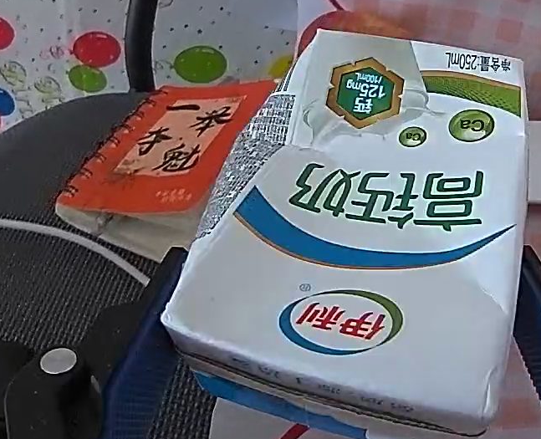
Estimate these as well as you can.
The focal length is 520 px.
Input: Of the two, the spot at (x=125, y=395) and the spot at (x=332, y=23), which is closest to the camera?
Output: the spot at (x=125, y=395)
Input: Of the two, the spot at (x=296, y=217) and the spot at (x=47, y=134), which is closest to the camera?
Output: the spot at (x=296, y=217)
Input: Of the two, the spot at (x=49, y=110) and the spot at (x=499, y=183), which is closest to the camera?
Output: the spot at (x=499, y=183)
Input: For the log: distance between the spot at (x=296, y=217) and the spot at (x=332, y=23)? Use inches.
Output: 7.5 in
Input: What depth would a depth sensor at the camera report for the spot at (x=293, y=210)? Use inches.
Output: 4.3 in
